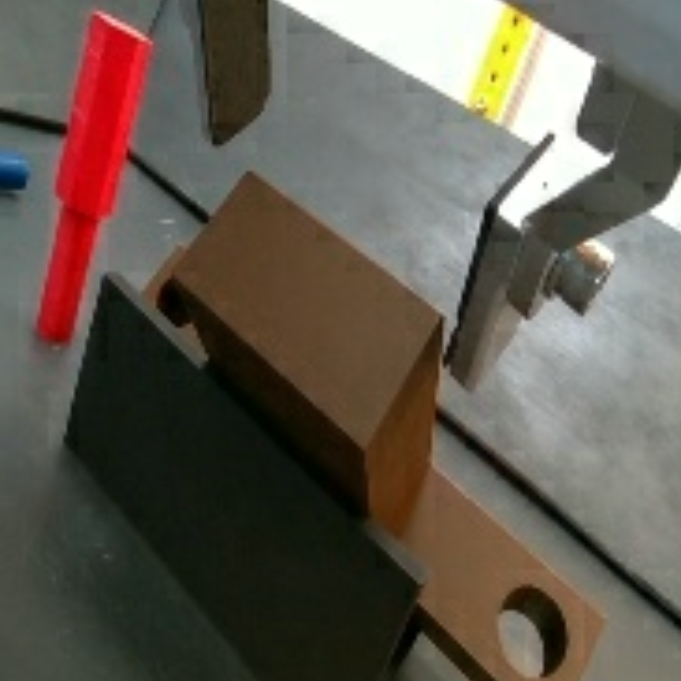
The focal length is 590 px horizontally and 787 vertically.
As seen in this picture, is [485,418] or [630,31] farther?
[485,418]

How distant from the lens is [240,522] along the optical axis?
0.162m

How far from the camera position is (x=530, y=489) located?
35.6cm

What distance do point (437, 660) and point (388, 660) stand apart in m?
0.070

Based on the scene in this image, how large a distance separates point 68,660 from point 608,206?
139 millimetres

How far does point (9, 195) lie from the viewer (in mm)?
322

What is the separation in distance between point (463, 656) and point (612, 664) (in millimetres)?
126

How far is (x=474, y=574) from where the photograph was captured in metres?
0.177

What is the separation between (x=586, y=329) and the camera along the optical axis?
0.392 m

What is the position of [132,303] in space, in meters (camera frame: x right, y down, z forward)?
(-0.064, -0.009, 0.175)

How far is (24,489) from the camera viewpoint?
170 mm

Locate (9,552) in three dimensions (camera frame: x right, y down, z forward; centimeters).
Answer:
(-8.9, 4.3, 15.1)

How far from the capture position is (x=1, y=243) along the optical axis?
276 millimetres

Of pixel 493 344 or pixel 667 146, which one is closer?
pixel 667 146

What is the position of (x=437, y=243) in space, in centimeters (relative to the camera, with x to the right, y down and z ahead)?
(7.0, -5.3, 42.9)

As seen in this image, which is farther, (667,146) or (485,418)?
(485,418)

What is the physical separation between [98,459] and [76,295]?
7.1 centimetres

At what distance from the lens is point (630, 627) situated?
295 millimetres

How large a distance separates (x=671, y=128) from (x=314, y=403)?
7.4cm

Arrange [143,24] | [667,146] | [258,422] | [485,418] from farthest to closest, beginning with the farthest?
1. [143,24]
2. [485,418]
3. [258,422]
4. [667,146]

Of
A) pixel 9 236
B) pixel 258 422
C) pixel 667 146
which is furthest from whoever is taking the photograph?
pixel 9 236

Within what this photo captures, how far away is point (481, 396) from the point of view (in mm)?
378
